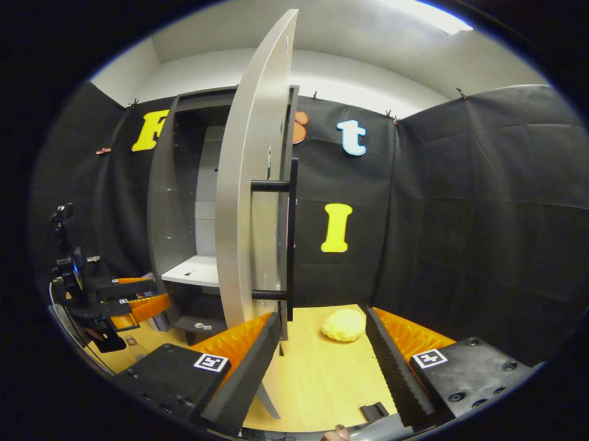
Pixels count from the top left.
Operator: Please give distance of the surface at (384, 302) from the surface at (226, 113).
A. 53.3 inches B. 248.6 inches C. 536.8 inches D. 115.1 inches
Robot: A.
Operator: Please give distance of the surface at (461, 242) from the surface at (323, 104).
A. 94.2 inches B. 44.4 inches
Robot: B.
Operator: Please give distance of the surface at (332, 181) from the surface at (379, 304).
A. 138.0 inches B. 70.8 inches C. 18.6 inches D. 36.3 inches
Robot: D.
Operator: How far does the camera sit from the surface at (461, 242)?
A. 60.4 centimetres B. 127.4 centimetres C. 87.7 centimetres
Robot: A.
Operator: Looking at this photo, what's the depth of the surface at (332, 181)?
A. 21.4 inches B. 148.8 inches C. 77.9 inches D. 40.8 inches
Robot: D.
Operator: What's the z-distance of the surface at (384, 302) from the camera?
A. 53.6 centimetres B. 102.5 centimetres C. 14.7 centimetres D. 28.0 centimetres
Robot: B.
